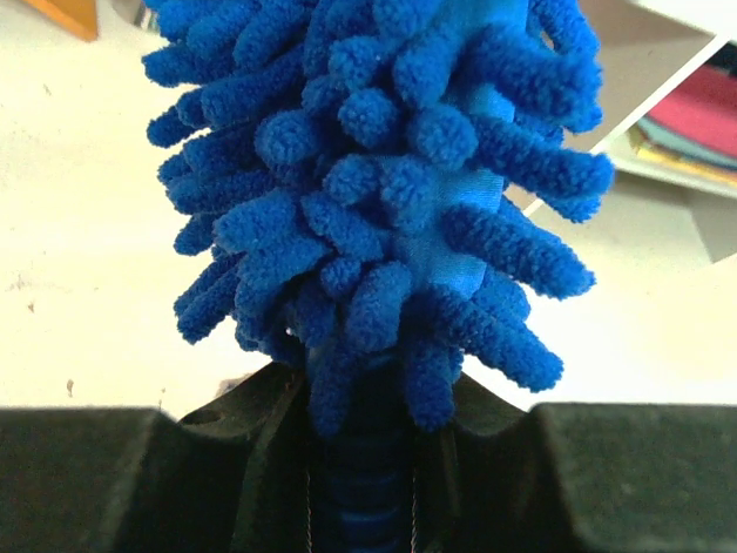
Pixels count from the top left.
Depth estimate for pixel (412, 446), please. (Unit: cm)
Looks like 9.4 cm.
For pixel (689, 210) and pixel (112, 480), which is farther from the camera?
The more distant is pixel (689, 210).
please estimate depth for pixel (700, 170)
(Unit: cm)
That's 43.7 cm.
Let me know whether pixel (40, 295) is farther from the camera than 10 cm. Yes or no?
yes
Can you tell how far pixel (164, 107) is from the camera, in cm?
The camera is 41.6 cm from pixel (164, 107).
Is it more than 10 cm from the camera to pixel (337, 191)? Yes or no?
no
